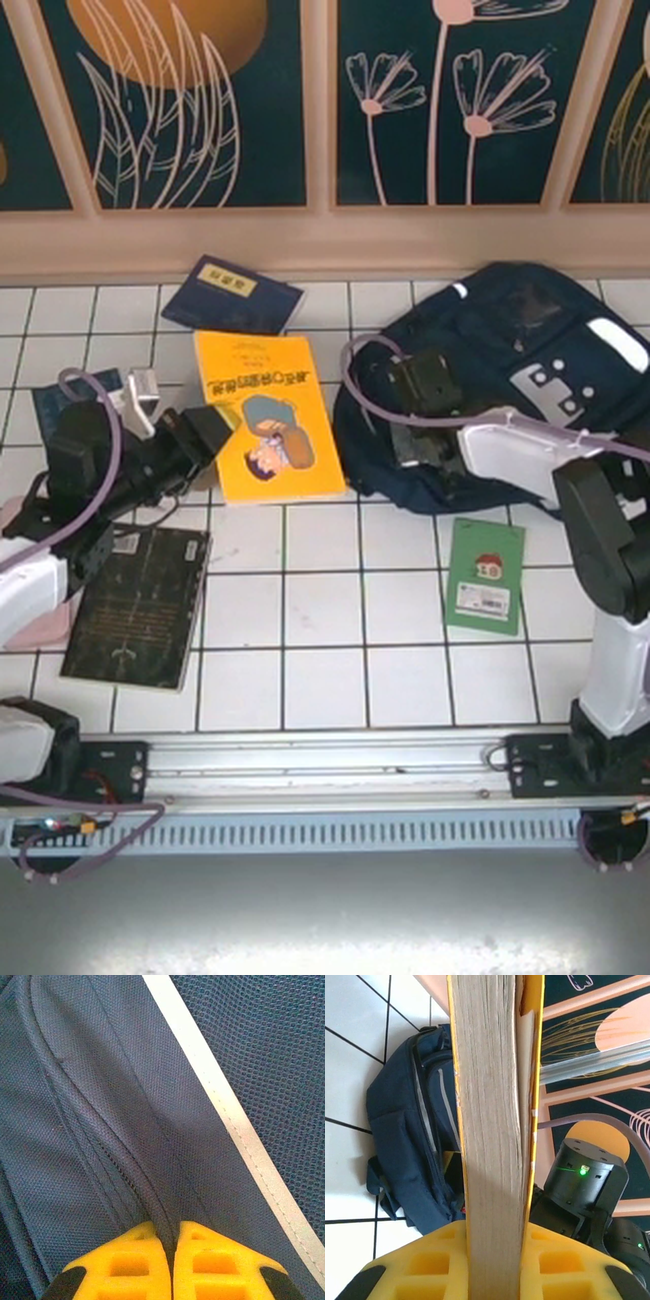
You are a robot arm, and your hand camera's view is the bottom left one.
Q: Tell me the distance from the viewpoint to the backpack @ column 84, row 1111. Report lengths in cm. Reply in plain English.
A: Its depth is about 9.1 cm.
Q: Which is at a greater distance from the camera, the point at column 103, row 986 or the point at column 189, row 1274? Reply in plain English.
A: That would be the point at column 103, row 986.
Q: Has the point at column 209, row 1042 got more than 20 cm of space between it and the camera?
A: No
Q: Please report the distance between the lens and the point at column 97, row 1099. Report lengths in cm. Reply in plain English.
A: 9.3 cm, roughly.
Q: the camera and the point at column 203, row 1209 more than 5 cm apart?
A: Yes
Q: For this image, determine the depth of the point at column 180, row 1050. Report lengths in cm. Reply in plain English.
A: Looks like 9.7 cm.
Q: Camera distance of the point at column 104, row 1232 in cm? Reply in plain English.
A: Looks like 9.7 cm.
